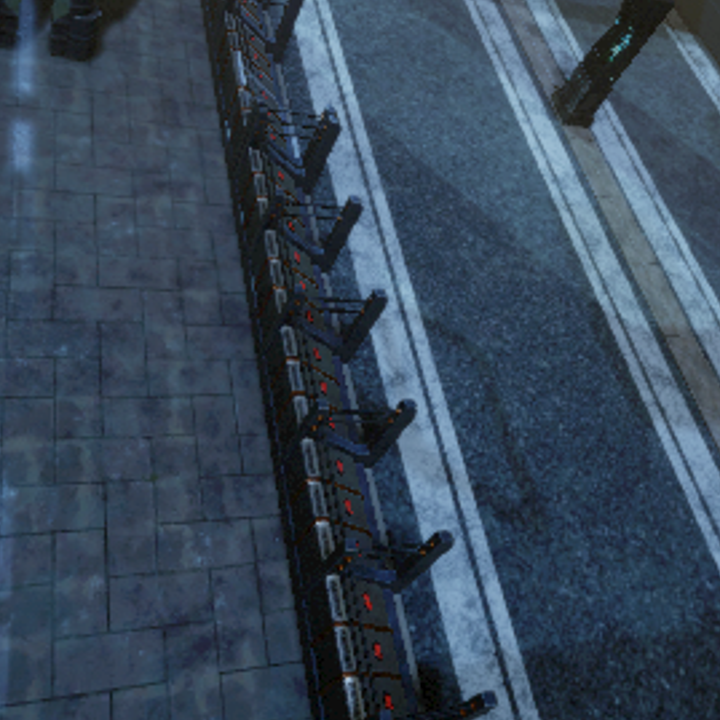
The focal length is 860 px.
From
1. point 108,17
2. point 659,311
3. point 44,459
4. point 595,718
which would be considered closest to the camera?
point 44,459

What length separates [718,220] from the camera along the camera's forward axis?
13555mm

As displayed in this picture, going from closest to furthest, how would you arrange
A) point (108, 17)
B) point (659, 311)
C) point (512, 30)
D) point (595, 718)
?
1. point (595, 718)
2. point (108, 17)
3. point (659, 311)
4. point (512, 30)

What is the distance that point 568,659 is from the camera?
27.9 ft

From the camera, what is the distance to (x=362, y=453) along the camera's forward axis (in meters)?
8.38

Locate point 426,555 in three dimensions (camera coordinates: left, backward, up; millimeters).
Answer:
(-563, -7361, -1557)

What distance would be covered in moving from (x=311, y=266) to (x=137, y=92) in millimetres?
3322

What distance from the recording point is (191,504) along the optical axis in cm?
793

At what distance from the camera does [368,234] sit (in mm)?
10512

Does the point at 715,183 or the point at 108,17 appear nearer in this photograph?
the point at 108,17

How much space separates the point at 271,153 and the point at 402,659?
17.8ft

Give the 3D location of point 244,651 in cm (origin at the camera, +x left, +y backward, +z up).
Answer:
(93, -746, -232)

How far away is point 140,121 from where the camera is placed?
33.2ft

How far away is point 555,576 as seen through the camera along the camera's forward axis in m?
8.92

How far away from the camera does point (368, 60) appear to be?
12.5m

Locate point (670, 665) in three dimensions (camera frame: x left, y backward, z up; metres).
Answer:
(-3.07, -8.88, -2.93)

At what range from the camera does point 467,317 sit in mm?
10375

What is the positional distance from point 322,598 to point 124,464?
2.14 metres

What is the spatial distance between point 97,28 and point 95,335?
4111 mm

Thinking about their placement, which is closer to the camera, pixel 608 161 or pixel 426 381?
pixel 426 381

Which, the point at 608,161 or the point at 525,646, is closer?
the point at 525,646

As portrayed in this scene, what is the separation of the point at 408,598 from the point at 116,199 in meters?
5.16

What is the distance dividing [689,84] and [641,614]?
35.9 feet
